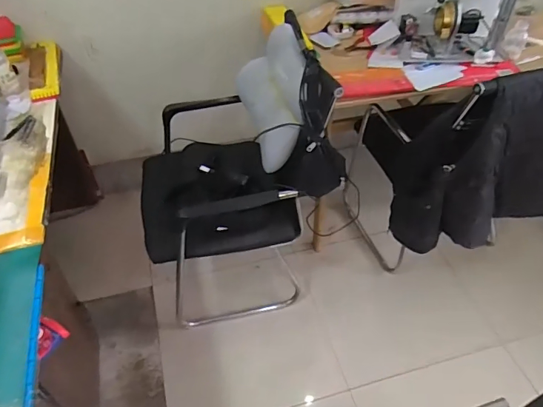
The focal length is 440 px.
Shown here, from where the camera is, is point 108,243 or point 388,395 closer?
point 388,395

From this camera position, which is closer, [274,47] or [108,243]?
[274,47]

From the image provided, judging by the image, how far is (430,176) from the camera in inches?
48.10

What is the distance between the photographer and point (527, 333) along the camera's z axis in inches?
64.76

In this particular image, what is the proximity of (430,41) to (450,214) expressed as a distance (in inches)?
25.16

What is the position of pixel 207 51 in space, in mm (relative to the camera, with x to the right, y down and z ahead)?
(-272, -641, 1855)

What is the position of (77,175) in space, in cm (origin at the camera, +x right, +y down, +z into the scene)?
(-82.6, -12.1, 186.7)

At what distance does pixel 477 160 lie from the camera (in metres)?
1.141

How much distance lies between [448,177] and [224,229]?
0.648m

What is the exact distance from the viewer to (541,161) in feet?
3.976

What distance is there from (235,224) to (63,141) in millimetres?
899

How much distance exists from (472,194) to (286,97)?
0.574 metres

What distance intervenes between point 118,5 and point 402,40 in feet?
3.410

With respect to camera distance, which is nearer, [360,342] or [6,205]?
[6,205]

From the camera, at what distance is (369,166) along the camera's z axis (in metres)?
1.677

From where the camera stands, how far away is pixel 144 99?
188.8cm

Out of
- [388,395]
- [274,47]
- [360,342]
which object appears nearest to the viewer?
[274,47]

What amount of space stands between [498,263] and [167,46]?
1569 mm

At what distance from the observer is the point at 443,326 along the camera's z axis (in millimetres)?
1691

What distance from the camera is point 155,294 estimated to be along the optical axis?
5.584ft

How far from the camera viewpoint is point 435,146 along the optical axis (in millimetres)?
1203

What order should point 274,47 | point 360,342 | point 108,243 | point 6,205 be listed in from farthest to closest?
point 108,243 → point 360,342 → point 274,47 → point 6,205

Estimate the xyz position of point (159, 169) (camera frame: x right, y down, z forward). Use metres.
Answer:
(-0.378, -0.114, 1.487)
